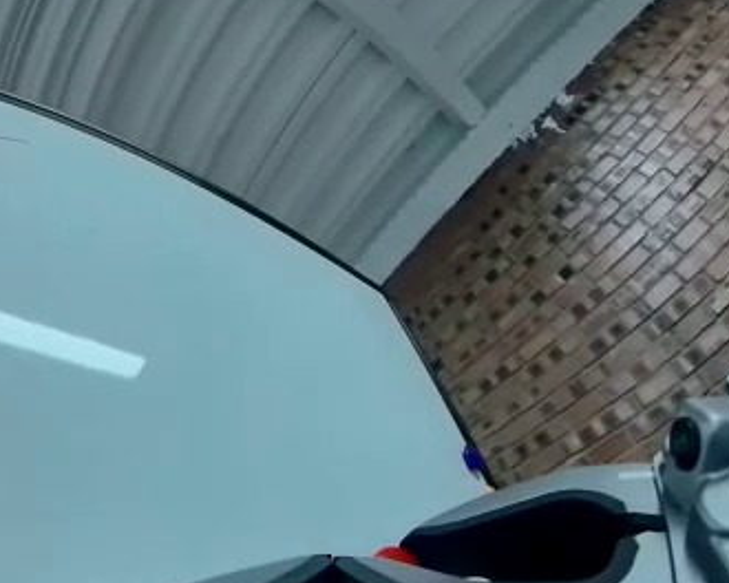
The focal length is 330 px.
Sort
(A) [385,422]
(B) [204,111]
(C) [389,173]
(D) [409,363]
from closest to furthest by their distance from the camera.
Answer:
(A) [385,422]
(D) [409,363]
(B) [204,111]
(C) [389,173]

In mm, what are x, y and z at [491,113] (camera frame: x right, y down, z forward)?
(535, -772, 1407)

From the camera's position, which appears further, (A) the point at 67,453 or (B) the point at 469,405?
(B) the point at 469,405

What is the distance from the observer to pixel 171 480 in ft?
0.297

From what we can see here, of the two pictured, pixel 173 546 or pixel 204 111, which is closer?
pixel 173 546

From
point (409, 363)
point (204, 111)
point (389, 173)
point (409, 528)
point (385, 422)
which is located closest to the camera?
point (409, 528)

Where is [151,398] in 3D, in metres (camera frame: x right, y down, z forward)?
(-0.085, 0.038, 0.111)

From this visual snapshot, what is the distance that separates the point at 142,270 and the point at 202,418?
0.098 metres

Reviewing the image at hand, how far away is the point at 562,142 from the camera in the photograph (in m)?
1.124

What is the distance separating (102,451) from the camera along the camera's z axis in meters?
0.080

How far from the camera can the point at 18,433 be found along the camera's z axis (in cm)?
6.3

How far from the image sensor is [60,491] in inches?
2.40

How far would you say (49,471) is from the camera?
6.3cm

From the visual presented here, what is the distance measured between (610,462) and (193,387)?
97.7cm

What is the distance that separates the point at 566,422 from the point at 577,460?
0.106 m

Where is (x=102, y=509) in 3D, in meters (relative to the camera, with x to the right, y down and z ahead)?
(-0.079, 0.060, 0.066)

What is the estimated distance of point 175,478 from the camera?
0.092 metres

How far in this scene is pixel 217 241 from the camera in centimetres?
25.6

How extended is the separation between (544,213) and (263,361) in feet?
3.786

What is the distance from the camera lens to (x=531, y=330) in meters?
0.980

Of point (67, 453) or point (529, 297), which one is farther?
point (529, 297)

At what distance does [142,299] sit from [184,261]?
2.27 inches

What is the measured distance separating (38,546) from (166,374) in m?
0.086
